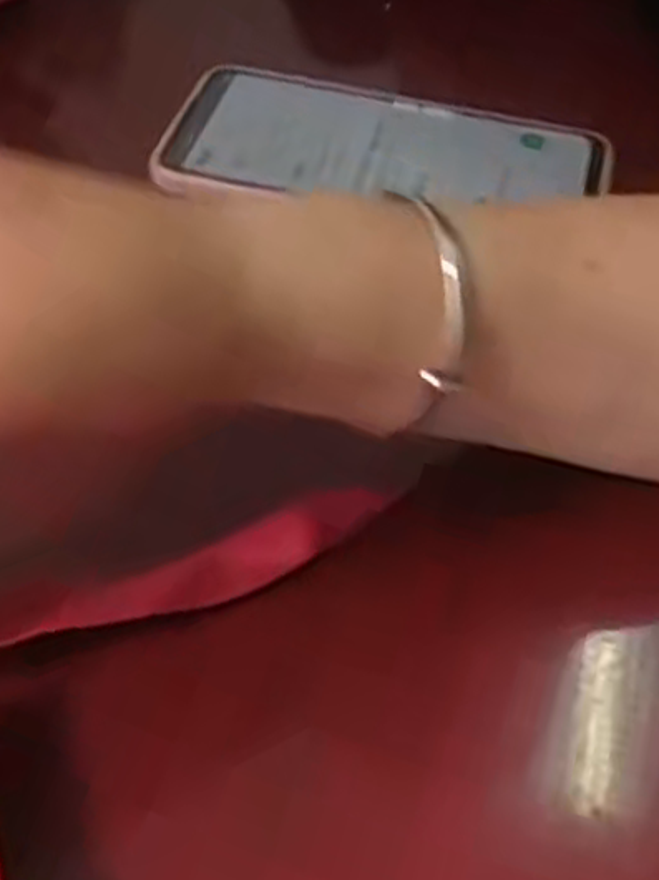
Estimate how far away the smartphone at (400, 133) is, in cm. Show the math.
Opposite edges: (164, 130), (611, 156)
True size parallel to the image plane ≈ 16.4 cm
Apparent size = sqrt((611 - 164)^2 + (156 - 130)^2) = 448 px
Focal length ≈ 1120 px
Distance from the camera = focal length * true size / apparent size = 1120 * 16.4 / 448 = 41.0 cm
